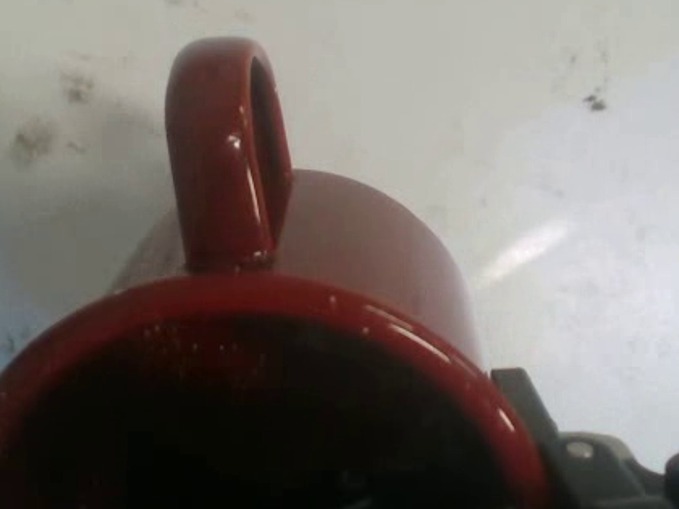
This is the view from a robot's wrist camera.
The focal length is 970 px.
Input: I want to know how far the spot at pixel column 673, row 344 is from the camera. Answer in a sentence.
Output: Along the camera's viewing axis, the spot at pixel column 673, row 344 is 304 mm out.
Input: Please tell me whether the spot at pixel column 600, row 493 or the spot at pixel column 406, row 5 is farther from the camera. Answer in a sentence.
Output: In terms of distance to the camera, between the spot at pixel column 600, row 493 and the spot at pixel column 406, row 5 the larger belongs to the spot at pixel column 406, row 5.
Input: Estimate the true distance between the spot at pixel column 600, row 493 and the spot at pixel column 477, row 264. Reply in plain English.
Output: Straight-line distance, the spot at pixel column 600, row 493 to the spot at pixel column 477, row 264: 172 mm.
Input: Compute the depth of the spot at pixel column 584, row 409 in camera coordinates. Answer in a sentence.
Output: As far as I can tell, the spot at pixel column 584, row 409 is 301 mm from the camera.
Input: I'd like the distance from the camera to the spot at pixel column 534, row 230. Answer in a sentence.
Output: The z-distance from the camera to the spot at pixel column 534, row 230 is 300 mm.
Input: What's the camera depth reading for the spot at pixel column 477, row 264? Answer in a sentence.
Output: Along the camera's viewing axis, the spot at pixel column 477, row 264 is 299 mm out.
Input: For this image, determine the depth of the spot at pixel column 5, row 110. Answer in a sentence.
Output: Along the camera's viewing axis, the spot at pixel column 5, row 110 is 285 mm out.
